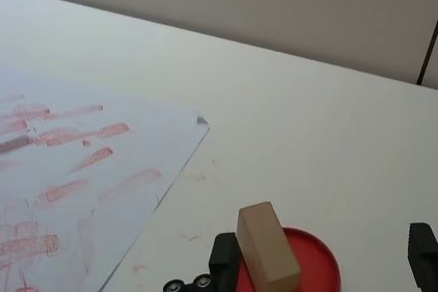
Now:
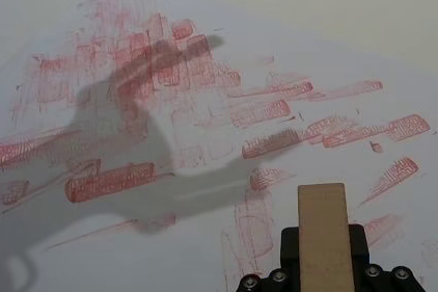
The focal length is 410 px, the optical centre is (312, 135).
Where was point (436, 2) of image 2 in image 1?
[159, 58]
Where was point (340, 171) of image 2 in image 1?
[54, 158]
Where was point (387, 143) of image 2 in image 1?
[95, 140]
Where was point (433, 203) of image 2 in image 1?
[116, 170]
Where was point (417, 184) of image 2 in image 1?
[108, 161]
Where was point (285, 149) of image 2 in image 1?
[16, 149]
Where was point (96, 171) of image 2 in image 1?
out of view
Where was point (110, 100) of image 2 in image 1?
out of view
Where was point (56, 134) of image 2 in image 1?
out of view
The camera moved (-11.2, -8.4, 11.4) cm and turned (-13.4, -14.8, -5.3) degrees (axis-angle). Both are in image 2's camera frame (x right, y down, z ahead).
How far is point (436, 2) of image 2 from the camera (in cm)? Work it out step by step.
Same point in image 1: (159, 58)
Lens distortion: small
Corrected for the turn = (159, 58) rotated by (13.4, 14.8, 5.3) degrees = (277, -50)
Parallax in x = 277 − 436 = -159 px
Pixels from centre = 277 − 312 = -35 px
Depth = (focal length × move right − pixels from centre × move ahead) ÷ parallax = (410 × (-11.2) − (-35) × 11.4) ÷ (-159) = (-4592 − (-399)) ÷ (-159) = -4193 ÷ (-159) = 26.4 cm
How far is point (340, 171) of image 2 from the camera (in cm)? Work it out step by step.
Same point in image 1: (54, 158)
Lens distortion: small
Corrected for the turn = (54, 158) rotated by (13.4, 14.8, 5.3) degrees = (184, 47)
Parallax in x = 184 − 340 = -156 px
Pixels from centre = 184 − 312 = -128 px
Depth = (focal length × move right − pixels from centre × move ahead) ÷ parallax = (410 × (-11.2) − (-128) × 11.4) ÷ (-156) = (-4592 − (-1459.2)) ÷ (-156) = -3132.8 ÷ (-156) = 20.1 cm
